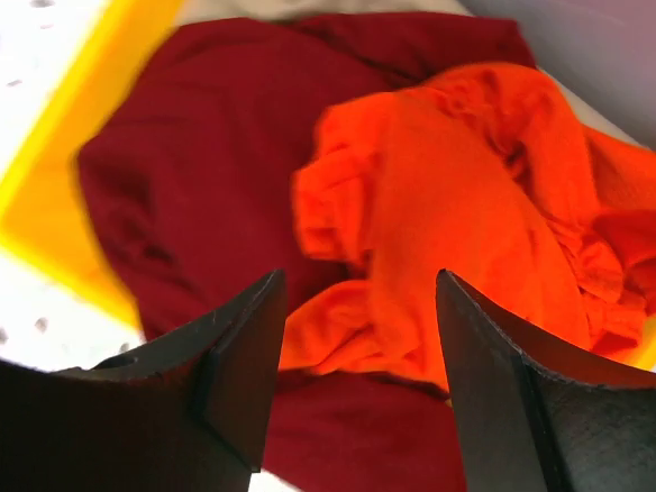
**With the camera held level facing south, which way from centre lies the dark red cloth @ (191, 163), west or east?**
east

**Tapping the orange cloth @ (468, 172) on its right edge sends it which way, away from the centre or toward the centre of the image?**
toward the centre

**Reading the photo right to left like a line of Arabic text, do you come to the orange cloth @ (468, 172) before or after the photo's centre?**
before

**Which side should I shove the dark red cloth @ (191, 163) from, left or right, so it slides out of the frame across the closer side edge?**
right

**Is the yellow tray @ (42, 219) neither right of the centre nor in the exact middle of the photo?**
yes

